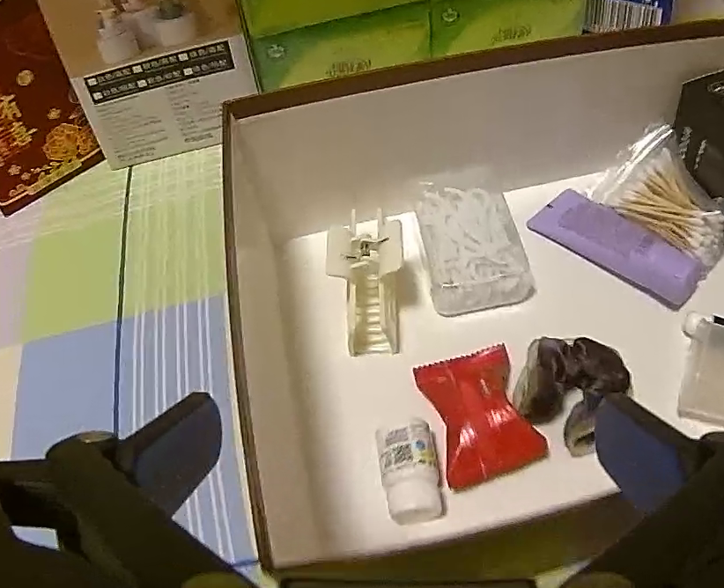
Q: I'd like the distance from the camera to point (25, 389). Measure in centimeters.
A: About 38.2 centimeters.
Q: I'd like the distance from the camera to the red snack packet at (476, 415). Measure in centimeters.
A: About 31.7 centimeters.
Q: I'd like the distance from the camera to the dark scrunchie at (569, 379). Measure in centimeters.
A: About 31.8 centimeters.
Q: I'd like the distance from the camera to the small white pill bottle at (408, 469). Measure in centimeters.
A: About 30.4 centimeters.
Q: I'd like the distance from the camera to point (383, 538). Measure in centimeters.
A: About 31.0 centimeters.
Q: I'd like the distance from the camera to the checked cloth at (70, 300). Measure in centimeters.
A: About 42.1 centimeters.
